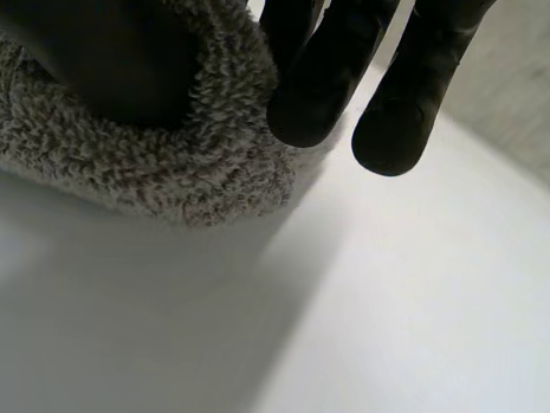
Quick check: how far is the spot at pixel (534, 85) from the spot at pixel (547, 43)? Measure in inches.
2.0
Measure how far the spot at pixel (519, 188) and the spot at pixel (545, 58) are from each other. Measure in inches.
6.6
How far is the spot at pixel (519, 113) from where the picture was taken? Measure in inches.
24.0
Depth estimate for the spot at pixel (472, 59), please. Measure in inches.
23.9
